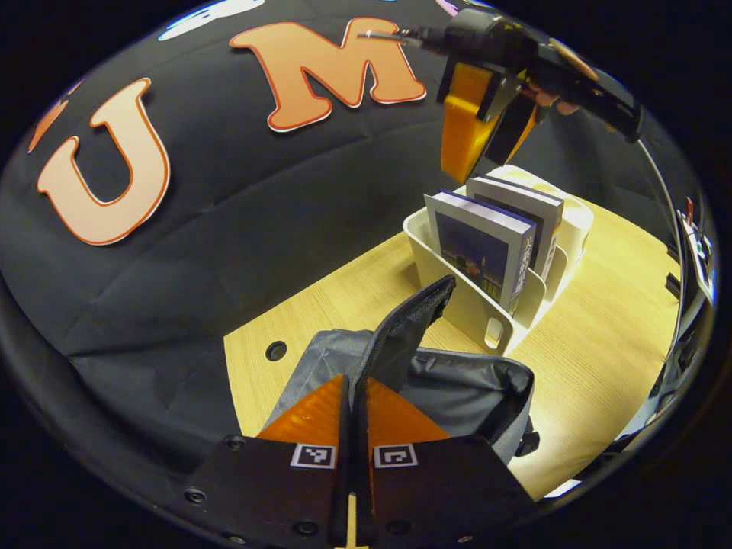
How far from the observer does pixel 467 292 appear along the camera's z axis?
0.316 meters

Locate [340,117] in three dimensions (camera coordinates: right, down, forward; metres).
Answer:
(-0.040, -0.337, 0.370)

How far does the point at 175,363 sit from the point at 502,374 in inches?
30.67

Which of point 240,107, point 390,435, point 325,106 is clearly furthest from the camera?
point 325,106

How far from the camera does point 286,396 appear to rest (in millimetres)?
368

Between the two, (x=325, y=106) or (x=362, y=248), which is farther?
(x=362, y=248)

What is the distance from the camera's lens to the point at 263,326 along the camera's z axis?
1.908 feet

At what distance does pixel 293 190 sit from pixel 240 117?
0.200m

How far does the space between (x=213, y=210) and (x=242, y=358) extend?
1.327ft

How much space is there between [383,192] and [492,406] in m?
0.545

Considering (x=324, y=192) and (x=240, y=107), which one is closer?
(x=240, y=107)

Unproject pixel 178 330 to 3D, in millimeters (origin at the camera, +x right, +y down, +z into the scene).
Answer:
(-468, 159, 465)

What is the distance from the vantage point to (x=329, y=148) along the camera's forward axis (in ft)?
1.358

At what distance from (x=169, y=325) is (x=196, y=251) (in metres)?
0.243

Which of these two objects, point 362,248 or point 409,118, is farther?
point 362,248

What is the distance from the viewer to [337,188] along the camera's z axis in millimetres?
491

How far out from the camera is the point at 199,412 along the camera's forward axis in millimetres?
468

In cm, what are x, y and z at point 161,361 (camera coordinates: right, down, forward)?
(-56.1, 27.4, 45.4)

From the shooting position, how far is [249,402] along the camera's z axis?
1.376 feet

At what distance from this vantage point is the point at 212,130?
0.276 m

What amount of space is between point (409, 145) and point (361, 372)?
1.749 feet

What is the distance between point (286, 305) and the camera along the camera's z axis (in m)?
0.614

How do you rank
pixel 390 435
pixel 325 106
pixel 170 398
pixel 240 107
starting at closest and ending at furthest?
pixel 390 435, pixel 240 107, pixel 325 106, pixel 170 398
